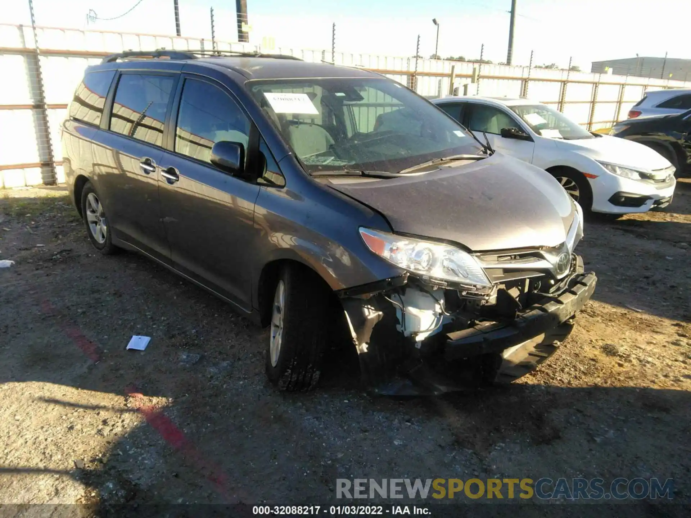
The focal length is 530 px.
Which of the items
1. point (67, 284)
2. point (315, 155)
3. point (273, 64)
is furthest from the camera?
point (67, 284)

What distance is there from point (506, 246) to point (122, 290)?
3442mm

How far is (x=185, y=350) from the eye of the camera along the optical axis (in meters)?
3.69

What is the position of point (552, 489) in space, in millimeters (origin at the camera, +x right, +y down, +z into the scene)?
(969, 1075, 2463)

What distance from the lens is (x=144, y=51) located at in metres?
4.72

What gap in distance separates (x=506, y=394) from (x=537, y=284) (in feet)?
2.32

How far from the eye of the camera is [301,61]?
4148mm

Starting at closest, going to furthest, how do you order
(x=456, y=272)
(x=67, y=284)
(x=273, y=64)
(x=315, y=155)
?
(x=456, y=272) < (x=315, y=155) < (x=273, y=64) < (x=67, y=284)

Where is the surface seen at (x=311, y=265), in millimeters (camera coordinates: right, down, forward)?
(-182, 33, 2785)

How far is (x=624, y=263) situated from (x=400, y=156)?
343cm

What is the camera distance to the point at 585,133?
7816 mm

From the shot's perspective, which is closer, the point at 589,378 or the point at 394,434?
the point at 394,434

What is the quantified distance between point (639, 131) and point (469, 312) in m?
9.27

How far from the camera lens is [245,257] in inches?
129

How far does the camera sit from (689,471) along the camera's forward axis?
2549 millimetres

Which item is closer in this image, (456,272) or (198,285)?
(456,272)

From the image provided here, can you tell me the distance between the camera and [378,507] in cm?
238

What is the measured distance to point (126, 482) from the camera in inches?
98.2

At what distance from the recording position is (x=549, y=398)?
3.10m

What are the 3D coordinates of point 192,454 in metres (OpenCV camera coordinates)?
(-0.78, 0.99, 2.68)

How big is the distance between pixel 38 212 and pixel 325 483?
653 cm

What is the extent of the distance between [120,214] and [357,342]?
118 inches
